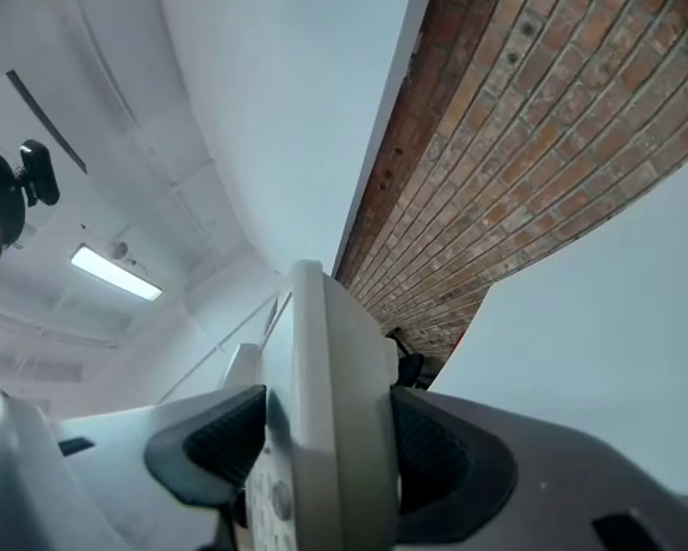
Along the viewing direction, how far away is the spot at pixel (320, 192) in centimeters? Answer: approx. 102 cm
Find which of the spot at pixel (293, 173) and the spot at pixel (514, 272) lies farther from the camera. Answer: the spot at pixel (293, 173)
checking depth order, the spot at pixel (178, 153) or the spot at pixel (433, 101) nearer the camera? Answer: the spot at pixel (433, 101)
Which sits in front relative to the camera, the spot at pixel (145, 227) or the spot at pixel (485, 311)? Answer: the spot at pixel (485, 311)
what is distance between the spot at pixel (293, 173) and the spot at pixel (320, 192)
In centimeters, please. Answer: approx. 20 cm
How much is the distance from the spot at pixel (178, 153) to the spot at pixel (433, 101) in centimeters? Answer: approx. 209 cm
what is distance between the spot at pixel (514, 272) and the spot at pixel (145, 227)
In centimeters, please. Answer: approx. 292 cm
